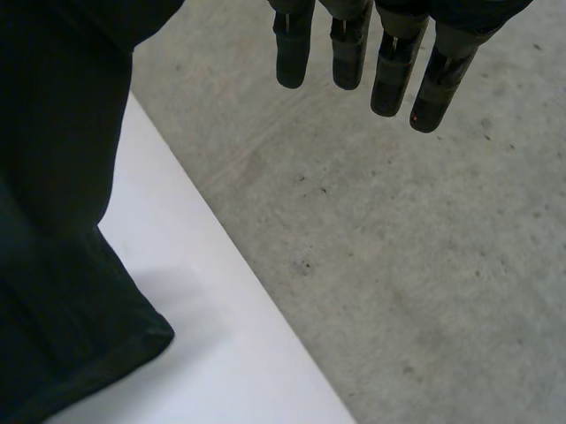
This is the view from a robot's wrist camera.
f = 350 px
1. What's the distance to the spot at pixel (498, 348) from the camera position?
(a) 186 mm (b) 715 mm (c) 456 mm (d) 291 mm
(c) 456 mm
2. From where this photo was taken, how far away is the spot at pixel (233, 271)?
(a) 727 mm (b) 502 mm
(b) 502 mm
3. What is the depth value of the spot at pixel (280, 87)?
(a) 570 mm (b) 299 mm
(a) 570 mm
